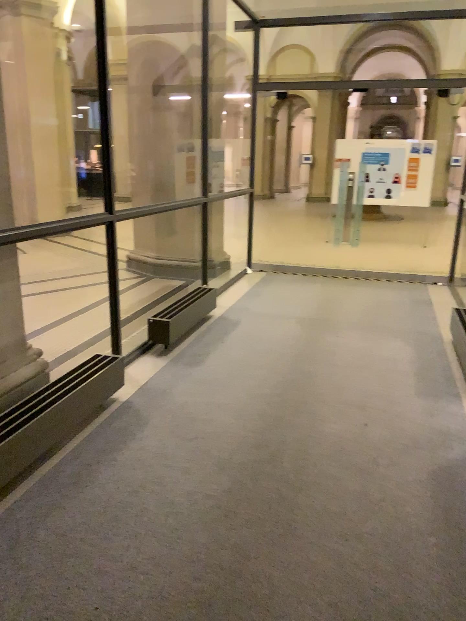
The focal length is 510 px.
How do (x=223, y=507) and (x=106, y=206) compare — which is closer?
(x=223, y=507)

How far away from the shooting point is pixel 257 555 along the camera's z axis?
6.76ft

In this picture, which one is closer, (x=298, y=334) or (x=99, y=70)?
(x=99, y=70)

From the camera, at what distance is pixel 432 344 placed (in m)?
4.47

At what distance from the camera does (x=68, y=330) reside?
4.69m

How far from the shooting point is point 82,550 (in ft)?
6.80

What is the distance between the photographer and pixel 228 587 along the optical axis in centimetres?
191

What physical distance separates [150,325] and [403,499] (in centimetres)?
245

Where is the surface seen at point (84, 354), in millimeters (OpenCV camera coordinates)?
(-1172, 403, 4102)

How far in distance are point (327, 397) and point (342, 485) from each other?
38.2 inches

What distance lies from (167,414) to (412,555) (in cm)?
162

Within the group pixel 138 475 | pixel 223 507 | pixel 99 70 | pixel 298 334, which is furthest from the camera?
pixel 298 334

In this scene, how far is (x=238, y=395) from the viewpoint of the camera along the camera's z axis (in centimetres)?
348

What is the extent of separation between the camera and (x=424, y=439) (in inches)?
116

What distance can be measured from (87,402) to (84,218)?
117cm

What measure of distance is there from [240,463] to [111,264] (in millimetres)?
1703

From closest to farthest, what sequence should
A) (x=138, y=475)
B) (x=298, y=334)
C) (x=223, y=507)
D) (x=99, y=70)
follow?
(x=223, y=507) < (x=138, y=475) < (x=99, y=70) < (x=298, y=334)

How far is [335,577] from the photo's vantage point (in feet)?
6.43

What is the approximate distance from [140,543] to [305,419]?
4.46 feet

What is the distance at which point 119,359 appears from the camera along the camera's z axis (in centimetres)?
343

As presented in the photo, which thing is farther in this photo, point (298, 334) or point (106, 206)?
point (298, 334)

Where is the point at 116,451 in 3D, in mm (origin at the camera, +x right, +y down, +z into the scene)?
(-625, 798, 2785)

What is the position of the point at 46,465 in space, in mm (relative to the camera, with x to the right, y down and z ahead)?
(-946, 825, 2621)
